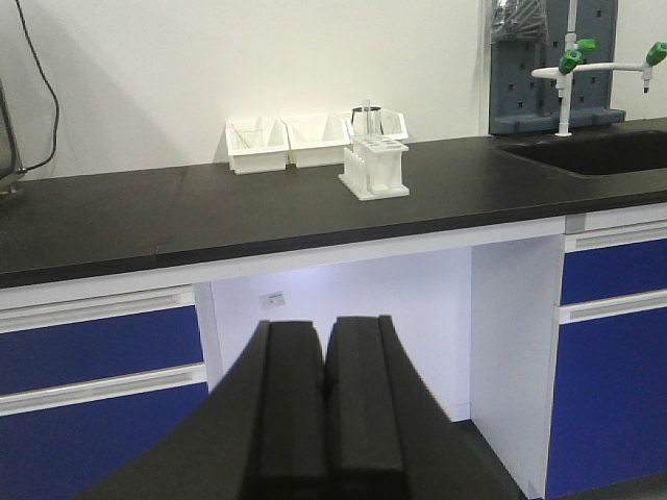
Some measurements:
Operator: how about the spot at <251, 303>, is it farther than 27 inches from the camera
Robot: Yes.
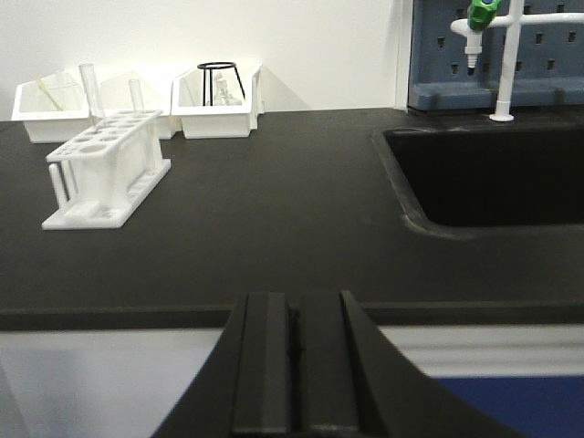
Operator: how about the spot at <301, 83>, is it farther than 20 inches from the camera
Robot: Yes.
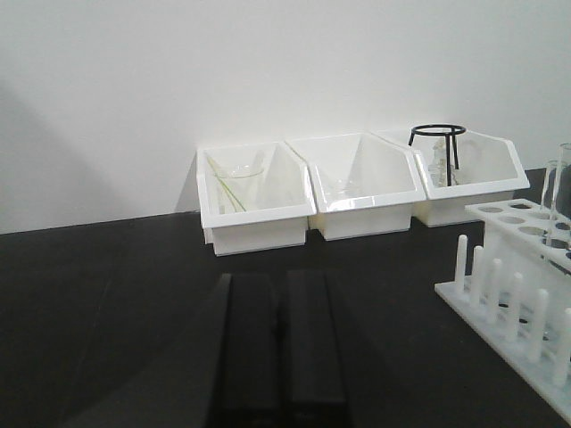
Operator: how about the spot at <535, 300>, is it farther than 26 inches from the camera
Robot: No.
